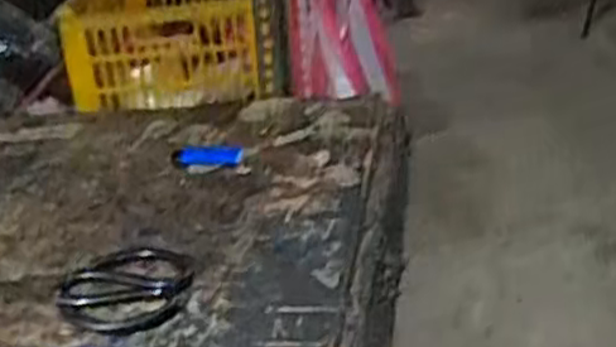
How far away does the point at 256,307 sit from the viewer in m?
0.677

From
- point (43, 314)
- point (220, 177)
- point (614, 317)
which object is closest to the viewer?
point (43, 314)

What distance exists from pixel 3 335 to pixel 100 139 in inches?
14.13

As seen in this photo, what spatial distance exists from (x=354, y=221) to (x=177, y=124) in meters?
0.288

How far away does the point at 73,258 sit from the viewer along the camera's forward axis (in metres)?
0.774

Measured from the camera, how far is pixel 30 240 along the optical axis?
0.835 m

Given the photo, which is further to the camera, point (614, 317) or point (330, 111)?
point (614, 317)

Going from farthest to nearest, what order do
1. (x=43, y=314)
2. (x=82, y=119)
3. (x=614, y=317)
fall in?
(x=614, y=317), (x=82, y=119), (x=43, y=314)

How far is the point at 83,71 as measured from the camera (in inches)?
45.02

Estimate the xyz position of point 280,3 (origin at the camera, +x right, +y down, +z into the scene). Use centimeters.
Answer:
(-3.2, -20.3, 103.7)

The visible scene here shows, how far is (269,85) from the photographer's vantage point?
1039 millimetres

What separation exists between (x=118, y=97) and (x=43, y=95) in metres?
0.219

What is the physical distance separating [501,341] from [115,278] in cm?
105.5

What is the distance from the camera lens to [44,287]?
29.06 inches

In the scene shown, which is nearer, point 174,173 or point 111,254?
point 111,254

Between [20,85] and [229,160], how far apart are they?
55.0 cm

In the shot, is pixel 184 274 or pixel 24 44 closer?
pixel 184 274

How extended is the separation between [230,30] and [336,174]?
34.5cm

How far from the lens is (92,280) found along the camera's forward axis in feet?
2.412

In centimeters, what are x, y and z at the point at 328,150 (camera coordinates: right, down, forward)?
(2.1, -2.3, 88.8)

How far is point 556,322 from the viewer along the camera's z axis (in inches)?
63.31

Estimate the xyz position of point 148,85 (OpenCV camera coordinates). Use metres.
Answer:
(-0.212, -0.117, 1.154)

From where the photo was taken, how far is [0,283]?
2.506ft
